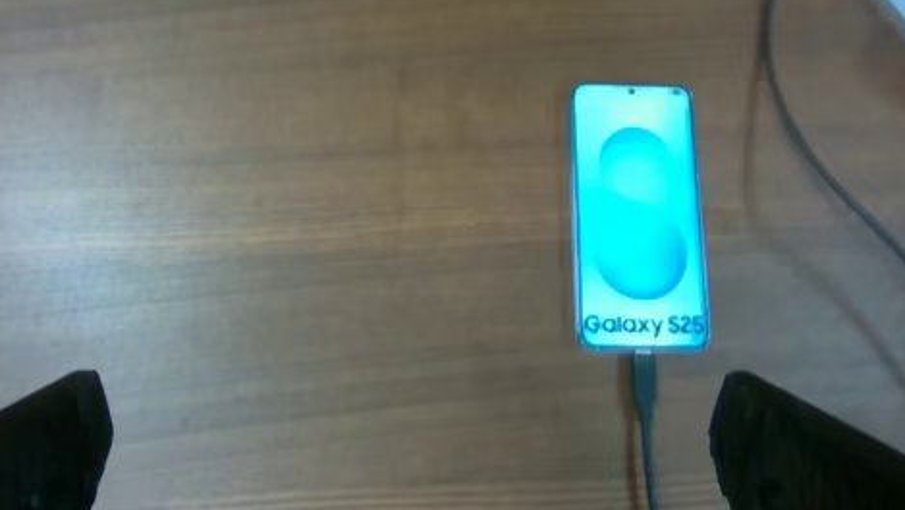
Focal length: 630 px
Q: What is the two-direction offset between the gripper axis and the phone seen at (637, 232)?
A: right: 119 millimeters / down: 100 millimeters
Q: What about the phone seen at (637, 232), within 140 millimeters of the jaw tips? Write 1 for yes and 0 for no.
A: 0
